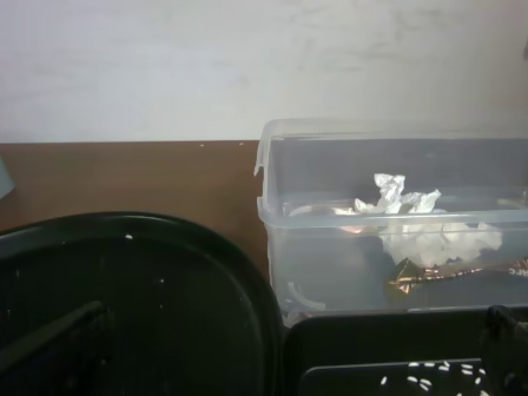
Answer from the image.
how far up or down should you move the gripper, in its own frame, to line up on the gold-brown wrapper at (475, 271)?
Down: 10.8 cm.
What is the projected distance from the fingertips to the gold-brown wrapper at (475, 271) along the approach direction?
16.2 cm.
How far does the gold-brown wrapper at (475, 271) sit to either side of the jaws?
Right: 13.5 cm.
